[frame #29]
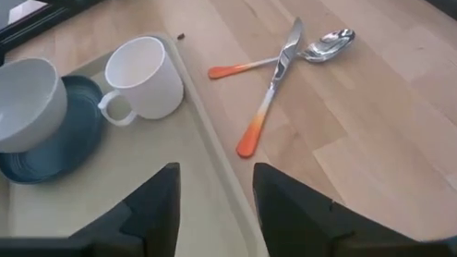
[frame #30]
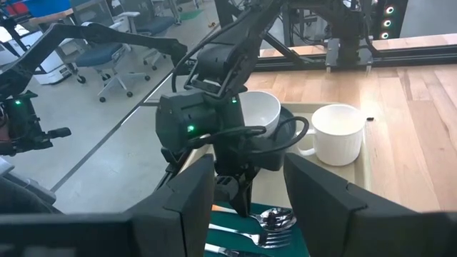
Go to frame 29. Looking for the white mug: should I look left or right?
Left.
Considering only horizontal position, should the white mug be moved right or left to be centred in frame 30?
Left.
